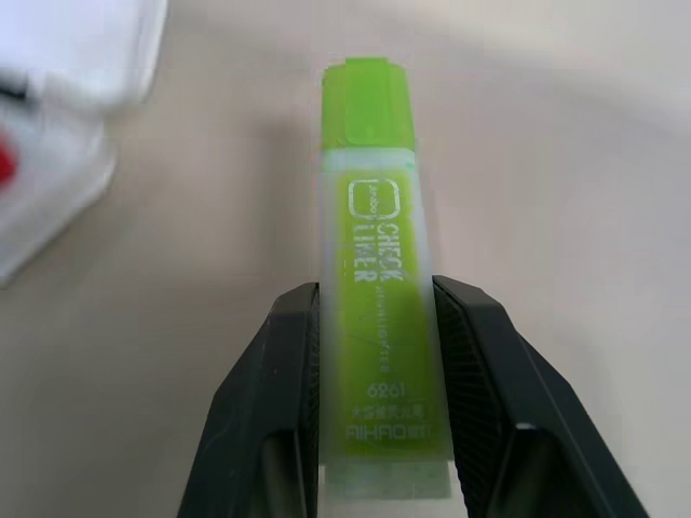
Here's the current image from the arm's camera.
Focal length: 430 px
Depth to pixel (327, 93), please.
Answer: around 11.0 cm
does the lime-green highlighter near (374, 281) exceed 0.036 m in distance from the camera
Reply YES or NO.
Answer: YES
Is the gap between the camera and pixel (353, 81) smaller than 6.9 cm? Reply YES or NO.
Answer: NO
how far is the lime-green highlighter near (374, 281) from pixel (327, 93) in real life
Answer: around 5.5 cm
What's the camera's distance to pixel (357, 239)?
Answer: around 8.9 cm
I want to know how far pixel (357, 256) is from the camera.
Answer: around 8.7 cm
